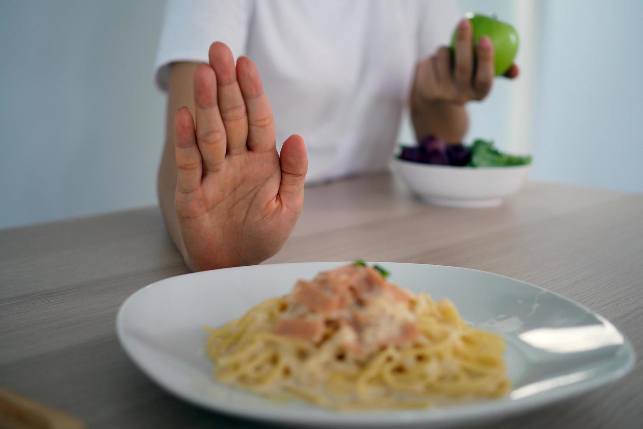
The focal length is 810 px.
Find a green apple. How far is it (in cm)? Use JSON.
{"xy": [497, 37], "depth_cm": 94.5}
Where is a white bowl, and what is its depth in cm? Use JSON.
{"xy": [462, 183], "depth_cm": 87.4}
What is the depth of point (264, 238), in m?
0.673
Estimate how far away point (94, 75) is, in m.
1.187
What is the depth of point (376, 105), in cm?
115.5
